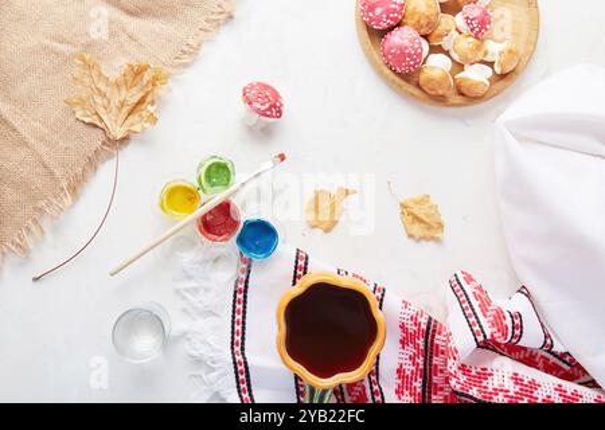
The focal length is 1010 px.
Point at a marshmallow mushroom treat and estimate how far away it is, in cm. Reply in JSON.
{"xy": [404, 50], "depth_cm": 87.5}
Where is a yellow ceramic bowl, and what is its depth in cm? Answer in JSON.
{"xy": [371, 351], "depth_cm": 82.7}
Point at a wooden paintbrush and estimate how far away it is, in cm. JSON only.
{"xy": [199, 212], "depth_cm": 85.1}
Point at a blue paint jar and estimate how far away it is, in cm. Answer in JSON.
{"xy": [257, 238], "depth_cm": 88.5}
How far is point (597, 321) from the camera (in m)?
0.874
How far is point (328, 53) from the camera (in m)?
0.918
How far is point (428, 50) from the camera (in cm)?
89.5
